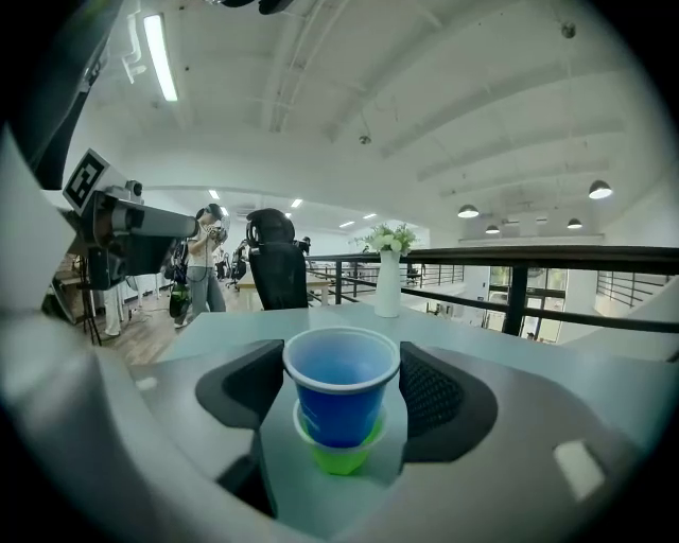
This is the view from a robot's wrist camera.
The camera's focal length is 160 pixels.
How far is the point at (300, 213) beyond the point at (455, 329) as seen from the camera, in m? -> Close to 5.64 m.
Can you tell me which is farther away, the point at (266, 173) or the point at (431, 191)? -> Probably the point at (431, 191).
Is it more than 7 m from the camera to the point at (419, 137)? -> no
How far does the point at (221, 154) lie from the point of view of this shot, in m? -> Approximately 2.18 m.
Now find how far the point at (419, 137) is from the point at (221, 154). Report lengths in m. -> Somewhere around 3.93 m.
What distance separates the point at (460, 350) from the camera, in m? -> The point at (460, 350) sits about 0.30 m away.
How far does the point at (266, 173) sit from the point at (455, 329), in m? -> My estimate is 3.50 m.
